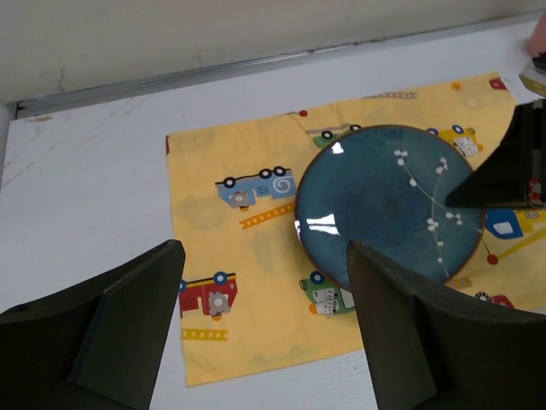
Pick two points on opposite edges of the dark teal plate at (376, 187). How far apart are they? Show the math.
Physical size ≈ 18.2 cm
Edges: (295, 213), (444, 201)
Size in pixels = sqrt((444 - 295)^2 + (213 - 201)^2) = 149 px
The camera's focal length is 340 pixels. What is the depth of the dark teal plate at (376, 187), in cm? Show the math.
Distance = focal length * physical size / size in pixels = 340 * 18.2 / 149 = 41.5 cm
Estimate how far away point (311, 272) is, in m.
0.438
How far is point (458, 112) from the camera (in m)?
0.526
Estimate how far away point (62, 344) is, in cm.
6.6
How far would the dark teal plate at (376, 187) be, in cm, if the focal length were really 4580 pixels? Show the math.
Distance = focal length * physical size / size in pixels = 4580 * 18.2 / 149 = 559.4 cm
